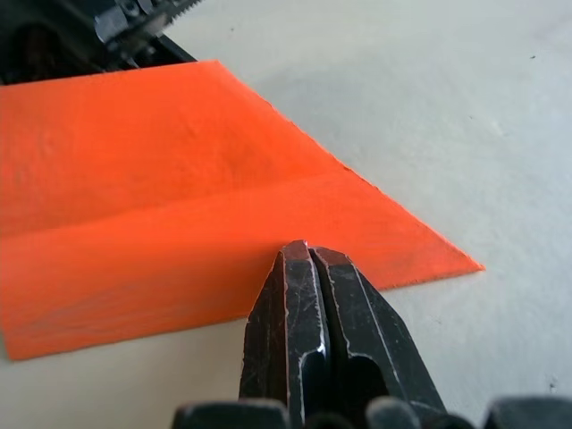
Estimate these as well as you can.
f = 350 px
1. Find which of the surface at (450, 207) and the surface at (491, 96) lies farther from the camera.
Farther: the surface at (491, 96)
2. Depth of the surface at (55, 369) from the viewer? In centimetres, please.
The depth is 9.9 cm.
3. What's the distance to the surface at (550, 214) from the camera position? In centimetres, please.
About 12.0 cm.
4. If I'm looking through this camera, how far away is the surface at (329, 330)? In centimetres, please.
Depth: 6.3 cm.
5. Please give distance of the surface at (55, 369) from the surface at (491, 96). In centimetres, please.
19.5 cm or so.
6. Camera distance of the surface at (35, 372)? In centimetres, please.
The surface at (35, 372) sits about 10.0 cm away.
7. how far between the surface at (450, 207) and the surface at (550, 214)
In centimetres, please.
It's about 3.3 cm.
